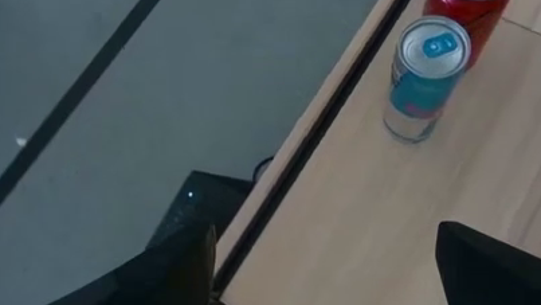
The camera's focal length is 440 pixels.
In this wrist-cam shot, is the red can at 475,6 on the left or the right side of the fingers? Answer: right
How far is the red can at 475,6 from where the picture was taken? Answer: about 34.0 cm
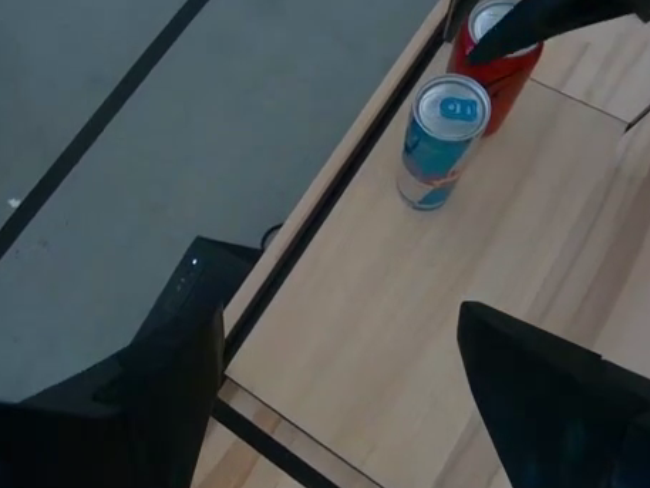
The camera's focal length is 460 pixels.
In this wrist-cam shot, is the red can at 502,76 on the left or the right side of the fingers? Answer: right
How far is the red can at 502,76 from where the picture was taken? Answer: about 34.8 cm
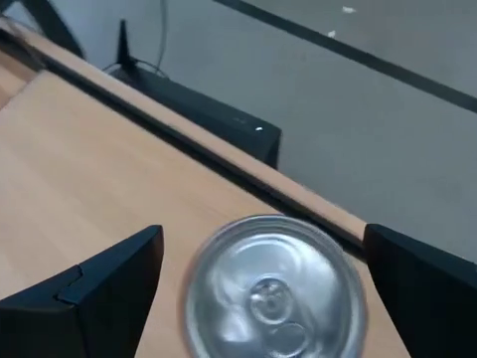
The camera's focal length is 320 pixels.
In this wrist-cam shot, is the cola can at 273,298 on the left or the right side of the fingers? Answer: right
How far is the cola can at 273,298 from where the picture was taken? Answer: about 19.6 cm
